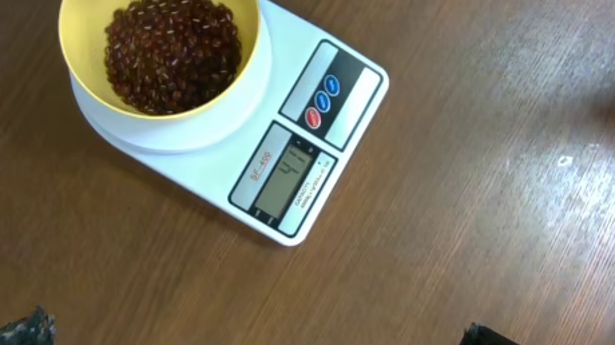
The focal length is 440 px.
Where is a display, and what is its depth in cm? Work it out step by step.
Location: (286, 175)
Edges: (266, 213), (300, 150)
Apparent size = √((300 − 266)² + (213 − 150)²) = 72 px
Real size ≈ 5.2 cm
Distance = focal length × real size ÷ apparent size = 440 × 5.2 ÷ 72 = 31.8 cm
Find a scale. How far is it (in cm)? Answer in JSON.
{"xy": [257, 155], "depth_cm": 31.1}
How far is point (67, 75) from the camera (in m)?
0.341
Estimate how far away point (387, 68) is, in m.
0.346
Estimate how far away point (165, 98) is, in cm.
28.8
